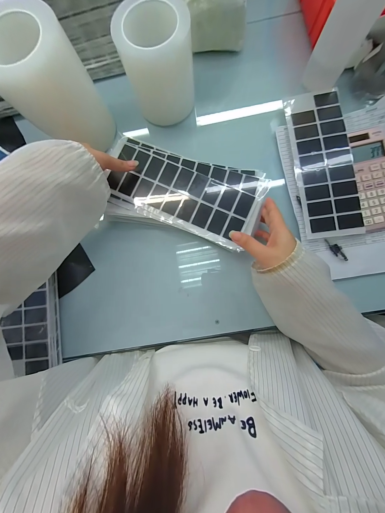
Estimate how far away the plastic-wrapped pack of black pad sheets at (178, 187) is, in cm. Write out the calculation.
Edge pixels: (108, 175), (259, 214)
Actual size ≈ 27.5 cm
Size in pixels = √((259 − 108)² + (214 − 175)²) = 156 px
Focal length ≈ 200 px
Depth = focal length × actual size / size in pixels = 200 × 27.5 / 156 = 35.3 cm
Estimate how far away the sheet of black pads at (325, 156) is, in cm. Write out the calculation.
Edge pixels: (310, 93), (335, 236)
Actual size ≈ 25.8 cm
Size in pixels = √((335 − 310)² + (236 − 93)²) = 145 px
Depth = focal length × actual size / size in pixels = 200 × 25.8 / 145 = 35.6 cm
